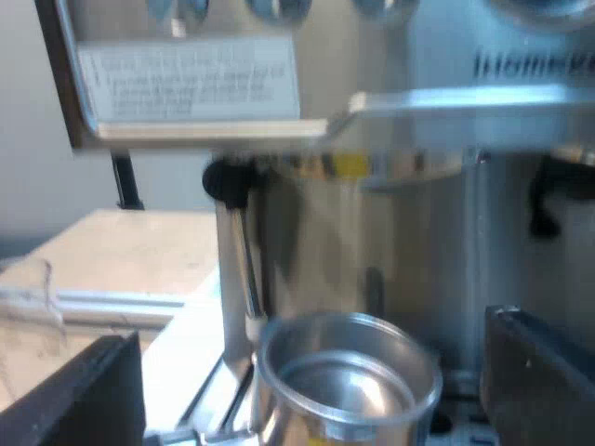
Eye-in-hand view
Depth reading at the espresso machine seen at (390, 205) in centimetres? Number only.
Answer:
30.1
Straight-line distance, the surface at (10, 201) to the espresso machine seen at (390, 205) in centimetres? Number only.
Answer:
125.9
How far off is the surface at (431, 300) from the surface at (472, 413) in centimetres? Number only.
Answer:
6.2
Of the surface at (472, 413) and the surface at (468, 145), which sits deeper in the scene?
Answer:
surface at (472, 413)
